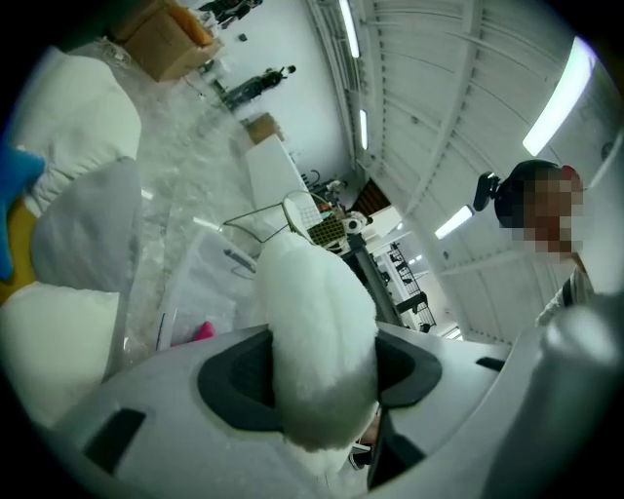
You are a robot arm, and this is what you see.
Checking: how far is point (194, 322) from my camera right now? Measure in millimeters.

455 millimeters

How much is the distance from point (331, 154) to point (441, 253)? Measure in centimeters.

469.3 centimeters

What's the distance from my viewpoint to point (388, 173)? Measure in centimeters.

401.8 centimeters

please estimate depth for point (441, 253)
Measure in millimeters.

3174 millimeters

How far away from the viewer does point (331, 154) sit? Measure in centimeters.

470.1 centimeters

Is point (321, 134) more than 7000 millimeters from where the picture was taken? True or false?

False

